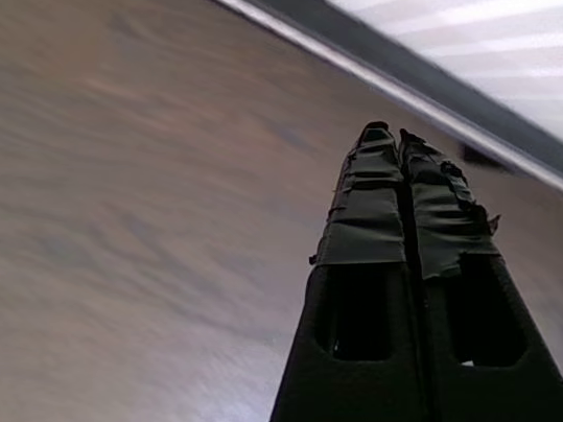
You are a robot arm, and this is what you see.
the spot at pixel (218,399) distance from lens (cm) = 59.1
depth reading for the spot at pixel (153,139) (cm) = 54.3
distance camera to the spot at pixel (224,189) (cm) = 56.6
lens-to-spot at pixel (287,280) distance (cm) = 59.5
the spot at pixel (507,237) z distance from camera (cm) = 65.6
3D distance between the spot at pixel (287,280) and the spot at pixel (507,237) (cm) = 23.0
